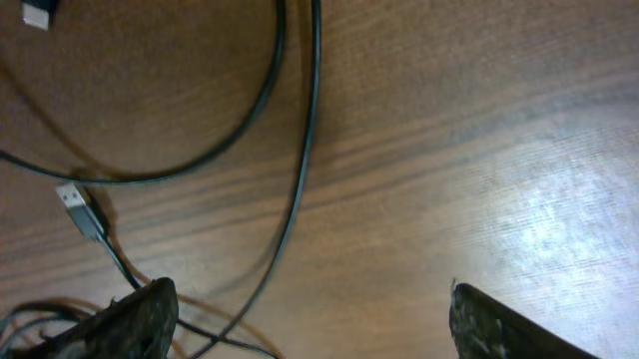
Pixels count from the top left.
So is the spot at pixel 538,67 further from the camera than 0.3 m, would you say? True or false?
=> False.
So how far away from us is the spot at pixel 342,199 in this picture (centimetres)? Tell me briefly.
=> The depth of the spot at pixel 342,199 is 15.1 cm.
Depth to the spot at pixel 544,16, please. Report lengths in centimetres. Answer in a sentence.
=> The spot at pixel 544,16 appears at a camera distance of 11.4 cm.
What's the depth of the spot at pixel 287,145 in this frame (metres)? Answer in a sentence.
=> The camera is separated from the spot at pixel 287,145 by 0.144 m.
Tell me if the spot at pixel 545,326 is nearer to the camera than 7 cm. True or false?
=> False.
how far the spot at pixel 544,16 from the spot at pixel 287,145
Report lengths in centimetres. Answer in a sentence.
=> A string stretched from the spot at pixel 544,16 to the spot at pixel 287,145 would measure 10.7 cm.
